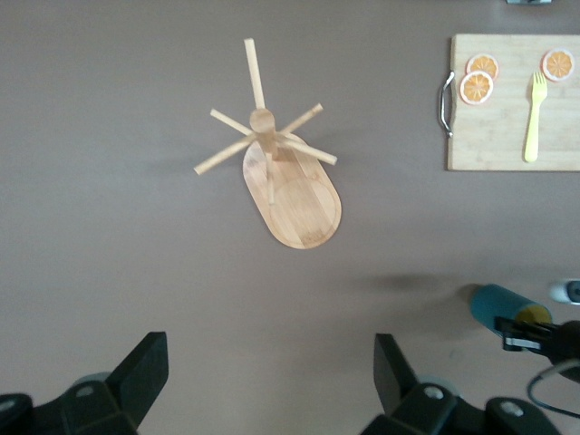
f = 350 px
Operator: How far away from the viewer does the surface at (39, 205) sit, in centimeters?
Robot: 62.1 cm
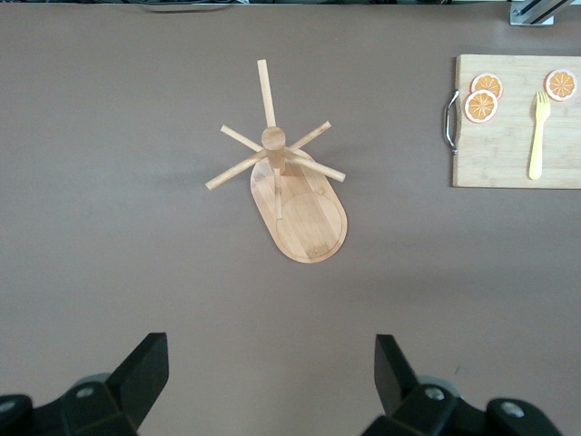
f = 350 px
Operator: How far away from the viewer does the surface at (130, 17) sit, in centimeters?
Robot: 62.0 cm
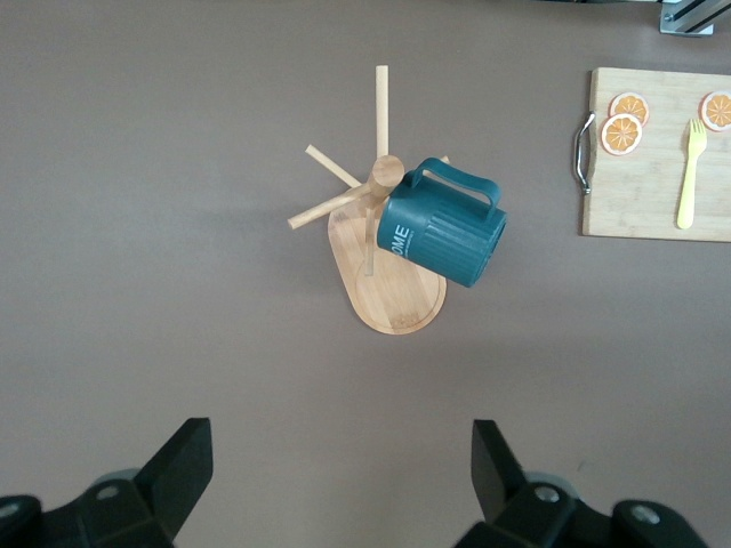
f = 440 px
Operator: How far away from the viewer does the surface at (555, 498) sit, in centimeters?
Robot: 10.3 cm
